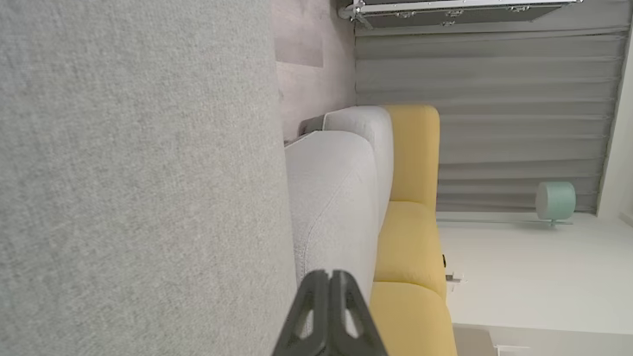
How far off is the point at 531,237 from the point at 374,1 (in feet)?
6.42

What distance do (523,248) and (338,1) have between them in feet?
6.58

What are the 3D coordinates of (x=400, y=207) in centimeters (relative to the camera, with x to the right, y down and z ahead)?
(53.9, 19.3, 271.9)

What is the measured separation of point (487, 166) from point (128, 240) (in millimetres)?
3764

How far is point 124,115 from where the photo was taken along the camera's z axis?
157mm

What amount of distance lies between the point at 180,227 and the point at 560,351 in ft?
7.29

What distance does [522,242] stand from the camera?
116.81 inches

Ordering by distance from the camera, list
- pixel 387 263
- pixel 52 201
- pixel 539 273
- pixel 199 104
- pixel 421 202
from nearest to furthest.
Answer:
1. pixel 52 201
2. pixel 199 104
3. pixel 387 263
4. pixel 539 273
5. pixel 421 202

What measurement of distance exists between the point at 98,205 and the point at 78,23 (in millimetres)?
56

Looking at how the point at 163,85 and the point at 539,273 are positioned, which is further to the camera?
the point at 539,273

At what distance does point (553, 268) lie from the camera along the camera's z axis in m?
2.50

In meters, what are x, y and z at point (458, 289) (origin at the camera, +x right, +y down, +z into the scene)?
(0.800, 0.623, 2.286)

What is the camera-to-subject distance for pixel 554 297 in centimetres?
213.6

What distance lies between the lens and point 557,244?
9.538 feet

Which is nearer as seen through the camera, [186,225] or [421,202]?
[186,225]

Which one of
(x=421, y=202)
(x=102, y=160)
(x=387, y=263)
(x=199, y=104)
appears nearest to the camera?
(x=102, y=160)

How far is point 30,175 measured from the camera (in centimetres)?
11.7

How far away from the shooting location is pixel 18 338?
10.8cm

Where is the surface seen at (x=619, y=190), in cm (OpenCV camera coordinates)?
(246.9, 9.2, 336.9)

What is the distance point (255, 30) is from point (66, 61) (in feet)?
0.64

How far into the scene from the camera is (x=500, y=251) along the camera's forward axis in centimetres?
279.1

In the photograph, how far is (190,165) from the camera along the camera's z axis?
201 millimetres

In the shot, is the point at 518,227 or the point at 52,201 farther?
the point at 518,227
